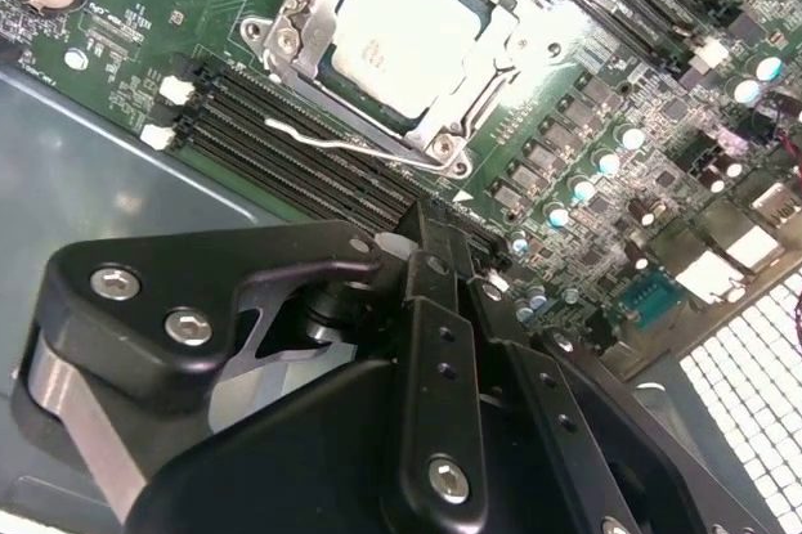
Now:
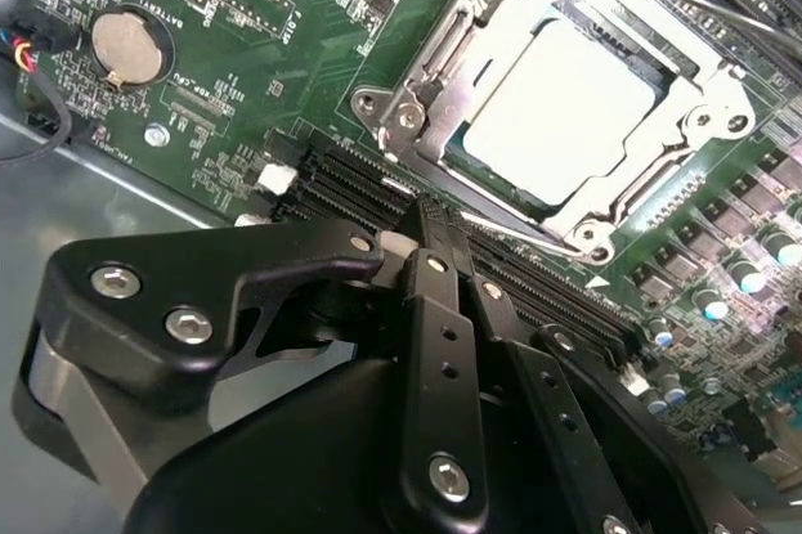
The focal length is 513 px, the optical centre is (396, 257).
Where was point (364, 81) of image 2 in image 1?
[250, 12]
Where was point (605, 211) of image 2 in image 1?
[458, 127]
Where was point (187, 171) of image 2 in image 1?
[104, 94]
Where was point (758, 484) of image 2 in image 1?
hidden
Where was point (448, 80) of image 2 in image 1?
[315, 7]
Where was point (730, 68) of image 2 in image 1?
[538, 1]
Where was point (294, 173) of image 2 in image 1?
[191, 86]
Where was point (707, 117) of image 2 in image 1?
[525, 42]
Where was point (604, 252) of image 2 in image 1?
[464, 167]
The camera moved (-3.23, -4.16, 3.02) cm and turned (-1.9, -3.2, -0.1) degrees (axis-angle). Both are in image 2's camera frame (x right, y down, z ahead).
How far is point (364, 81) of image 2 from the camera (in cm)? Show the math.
In image 1: (250, 12)
Lens distortion: small
Corrected for the turn = (250, 12) rotated by (1.9, 3.2, 0.1) degrees = (279, -6)
Parallax in y = -6 − 81 = -87 px
Pixels from centre = -6 − 257 = -263 px
Depth = (focal length × move down − pixels from centre × move ahead) ÷ parallax = (513 × (-4.16) − (-263) × 3.02) ÷ (-87) = (-2134.08 − (-794.26)) ÷ (-87) = -1339.82 ÷ (-87) = 15.4 cm
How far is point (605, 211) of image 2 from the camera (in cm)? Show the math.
In image 1: (458, 127)
Lens distortion: small
Corrected for the turn = (458, 127) rotated by (1.9, 3.2, 0.1) degrees = (488, 108)
Parallax in x = 488 − 605 = -117 px
Pixels from centre = 488 − 396 = 92 px
Depth = (focal length × move right − pixels from centre × move ahead) ÷ parallax = (513 × (-3.23) − 92 × 3.02) ÷ (-117) = (-1656.99 − 277.84) ÷ (-117) = -1934.83 ÷ (-117) = 16.5 cm
